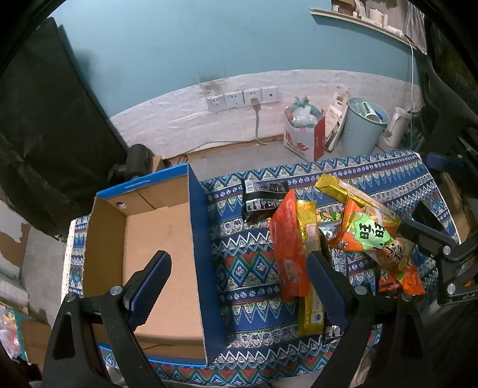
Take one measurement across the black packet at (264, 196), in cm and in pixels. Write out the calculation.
Real size ≈ 6.4 cm
Edge pixels: (264, 181), (264, 219)
Apparent size = 219 − 181 = 38 px
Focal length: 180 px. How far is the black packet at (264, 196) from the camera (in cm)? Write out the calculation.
Depth = focal length × real size / apparent size = 180 × 6.4 / 38 = 30.3 cm
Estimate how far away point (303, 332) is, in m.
0.206
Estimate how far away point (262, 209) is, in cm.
29.2
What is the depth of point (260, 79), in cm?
64.9
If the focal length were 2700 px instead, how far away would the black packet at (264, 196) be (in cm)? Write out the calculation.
Depth = focal length × real size / apparent size = 2700 × 6.4 / 38 = 454.7 cm
